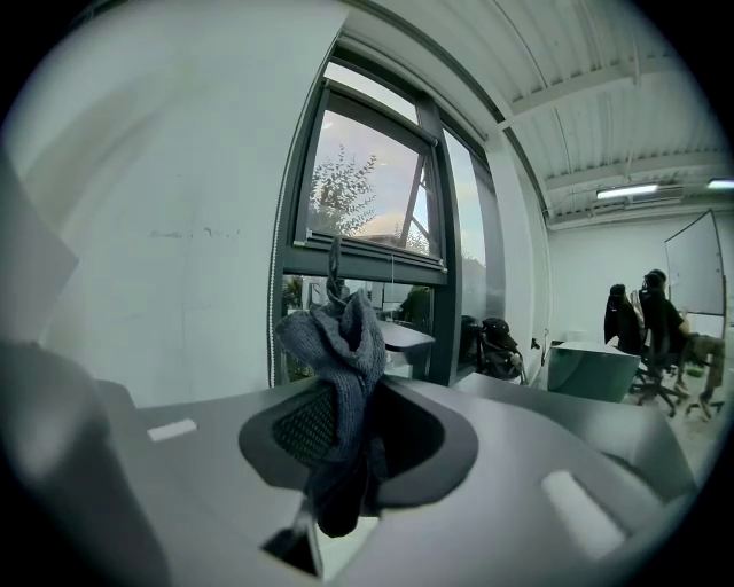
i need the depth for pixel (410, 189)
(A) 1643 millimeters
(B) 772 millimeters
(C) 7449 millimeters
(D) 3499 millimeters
B
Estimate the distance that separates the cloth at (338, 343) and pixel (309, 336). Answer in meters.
0.016 meters
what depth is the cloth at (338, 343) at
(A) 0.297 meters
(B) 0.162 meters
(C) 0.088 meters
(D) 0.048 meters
C
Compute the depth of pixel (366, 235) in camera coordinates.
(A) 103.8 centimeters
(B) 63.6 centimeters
B
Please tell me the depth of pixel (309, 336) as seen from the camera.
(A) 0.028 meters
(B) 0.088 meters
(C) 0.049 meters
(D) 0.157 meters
B
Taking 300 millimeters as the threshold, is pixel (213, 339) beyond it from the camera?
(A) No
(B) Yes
A
